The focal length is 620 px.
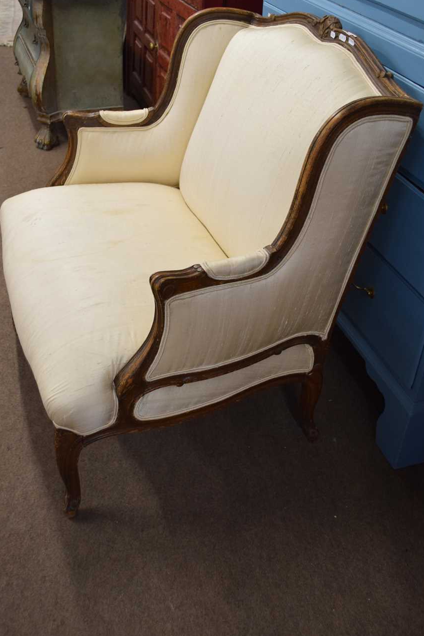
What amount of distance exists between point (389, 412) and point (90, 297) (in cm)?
81

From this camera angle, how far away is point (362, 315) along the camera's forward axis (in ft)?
5.52

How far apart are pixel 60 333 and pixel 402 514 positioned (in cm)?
92

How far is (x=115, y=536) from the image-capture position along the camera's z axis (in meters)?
1.41

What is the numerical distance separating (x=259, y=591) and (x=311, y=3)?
4.76 ft

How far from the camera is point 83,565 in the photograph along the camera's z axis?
1352 mm

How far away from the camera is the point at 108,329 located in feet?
4.14

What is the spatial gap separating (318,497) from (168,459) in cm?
38

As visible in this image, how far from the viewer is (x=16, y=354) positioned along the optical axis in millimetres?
1881

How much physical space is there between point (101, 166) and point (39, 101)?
1551 mm

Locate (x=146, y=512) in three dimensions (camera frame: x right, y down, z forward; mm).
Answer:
(-154, 455, 1471)

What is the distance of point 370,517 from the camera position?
4.92ft

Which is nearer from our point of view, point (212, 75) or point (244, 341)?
point (244, 341)

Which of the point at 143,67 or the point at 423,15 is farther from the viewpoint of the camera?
the point at 143,67

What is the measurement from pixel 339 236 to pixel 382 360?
48 cm

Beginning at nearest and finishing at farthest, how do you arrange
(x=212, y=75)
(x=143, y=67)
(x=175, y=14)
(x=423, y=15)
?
(x=423, y=15) → (x=212, y=75) → (x=175, y=14) → (x=143, y=67)

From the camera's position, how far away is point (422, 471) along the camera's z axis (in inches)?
64.3

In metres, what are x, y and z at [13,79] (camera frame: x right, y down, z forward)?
(-1.29, -1.55, 3.96)

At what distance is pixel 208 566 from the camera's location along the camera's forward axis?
4.50ft

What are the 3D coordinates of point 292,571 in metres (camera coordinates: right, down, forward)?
(0.18, 0.55, 1.38)

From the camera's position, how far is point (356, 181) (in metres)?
1.19

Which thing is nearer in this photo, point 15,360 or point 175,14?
point 15,360

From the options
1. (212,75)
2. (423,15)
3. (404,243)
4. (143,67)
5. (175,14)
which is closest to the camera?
(423,15)
